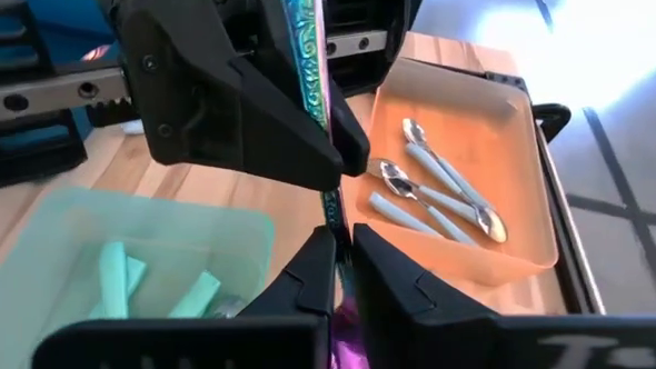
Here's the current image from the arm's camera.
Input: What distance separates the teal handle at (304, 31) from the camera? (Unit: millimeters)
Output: 88 mm
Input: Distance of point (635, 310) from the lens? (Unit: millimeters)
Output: 1312 mm
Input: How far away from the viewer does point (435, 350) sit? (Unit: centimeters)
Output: 4.9 cm
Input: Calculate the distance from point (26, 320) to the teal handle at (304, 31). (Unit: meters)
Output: 0.341 m
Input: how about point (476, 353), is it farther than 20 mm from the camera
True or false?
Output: true
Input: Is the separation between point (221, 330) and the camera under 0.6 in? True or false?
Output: false
